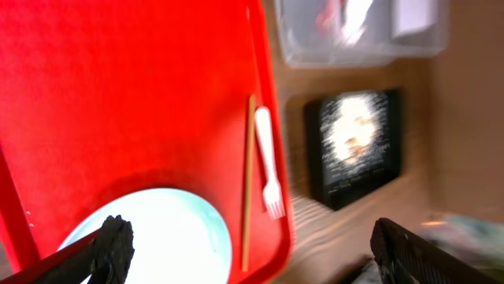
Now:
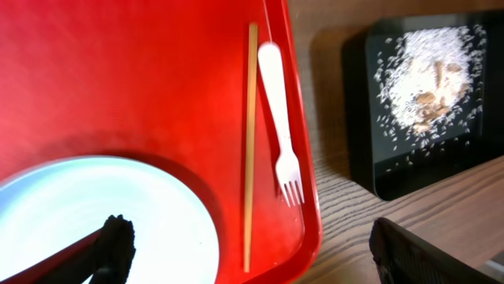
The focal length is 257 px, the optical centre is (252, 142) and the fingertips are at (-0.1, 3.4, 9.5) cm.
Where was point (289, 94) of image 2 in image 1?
[274, 140]
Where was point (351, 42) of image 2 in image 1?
[309, 107]
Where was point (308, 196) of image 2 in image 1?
[285, 211]
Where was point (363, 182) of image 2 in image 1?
[319, 199]
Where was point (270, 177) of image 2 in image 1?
[259, 198]
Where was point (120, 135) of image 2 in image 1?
[165, 172]
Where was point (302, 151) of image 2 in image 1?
[281, 179]
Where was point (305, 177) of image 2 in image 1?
[283, 198]
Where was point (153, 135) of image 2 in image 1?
[187, 171]
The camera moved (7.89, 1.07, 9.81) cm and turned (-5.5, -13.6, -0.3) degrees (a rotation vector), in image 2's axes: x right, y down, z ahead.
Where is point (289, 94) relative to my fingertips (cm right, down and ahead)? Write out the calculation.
In image 1: (274, 140)
Lens distortion: small
Corrected for the turn = (274, 140) rotated by (5.5, 13.6, 0.3) degrees = (338, 115)
Parallax in x = 338 - 289 = 49 px
Pixels from centre = 338 - 252 = 86 px
Depth = (focal length * move right - pixels from centre * move ahead) / parallax = (257 * 7.89 - 86 * 9.81) / 49 = (2027.73 - 843.66) / 49 = 1184.07 / 49 = 24.2 cm
Right of the camera = (x - centre x) * depth / focal length = (289 - 252) * 24.2 / 257 = 3.5 cm
Down from the camera = (y - centre y) * depth / focal length = (94 - 142) * 24.2 / 257 = -4.5 cm
Offset = (right, down, depth) - fingertips = (3.5, -4.5, 24.2) - (-0.1, 3.4, 9.5) = (3.6, -7.9, 14.7) cm
Between the fingers? no
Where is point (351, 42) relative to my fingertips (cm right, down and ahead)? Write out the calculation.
In image 1: (309, 107)
Lens distortion: small
Corrected for the turn = (309, 107) rotated by (5.5, 13.6, 0.3) degrees = (380, 78)
Parallax in y = 78 - 42 = 36 px
Pixels from centre = 78 - 142 = -64 px
Depth = (focal length * move down - pixels from centre * move ahead) / parallax = (257 * 1.07 - (-64) * 9.81) / 36 = (274.99 - (-627.84)) / 36 = 902.83 / 36 = 25.1 cm
Right of the camera ~ 9.8 cm
Down from the camera ~ -9.9 cm
Offset = (right, down, depth) - fingertips = (9.8, -9.9, 25.1) - (-0.1, 3.4, 9.5) = (9.9, -13.3, 15.6) cm
Between the fingers? no
